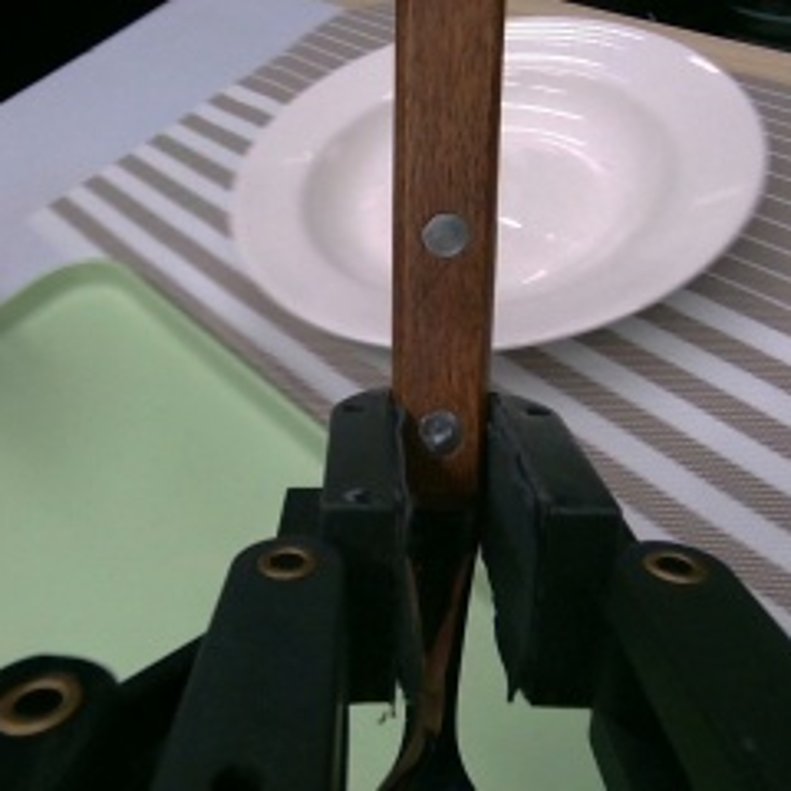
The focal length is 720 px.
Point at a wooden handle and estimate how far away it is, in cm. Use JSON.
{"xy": [449, 44], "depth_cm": 8.0}
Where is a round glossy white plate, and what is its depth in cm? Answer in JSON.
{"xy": [634, 140], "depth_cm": 30.3}
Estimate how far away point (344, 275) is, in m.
0.278
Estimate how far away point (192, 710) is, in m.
0.050
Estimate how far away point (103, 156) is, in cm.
41.4
